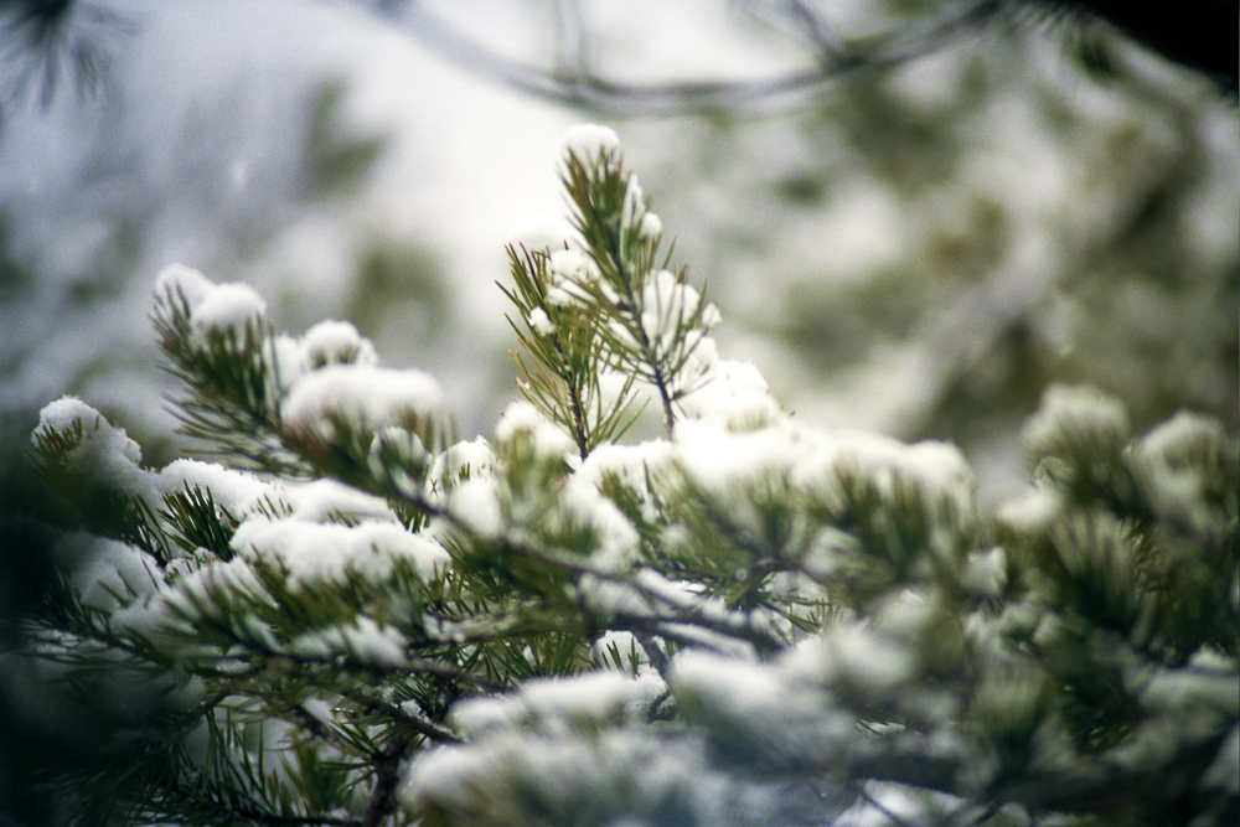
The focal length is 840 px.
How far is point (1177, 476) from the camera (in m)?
0.328
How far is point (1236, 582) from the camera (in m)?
0.318
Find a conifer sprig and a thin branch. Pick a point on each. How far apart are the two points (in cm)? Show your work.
Conifer sprig: at (634, 280), depth ≈ 44.5 cm
Thin branch: at (404, 718), depth ≈ 46.2 cm
Difference in the image plane ≈ 27.0 cm
Depth difference = 46.2 - 44.5 = 1.7 cm
Straight-line distance = √(difference in the image plane² + depth difference²) = √(27.0² + 1.7²) = 27.1 cm
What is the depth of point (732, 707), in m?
0.286
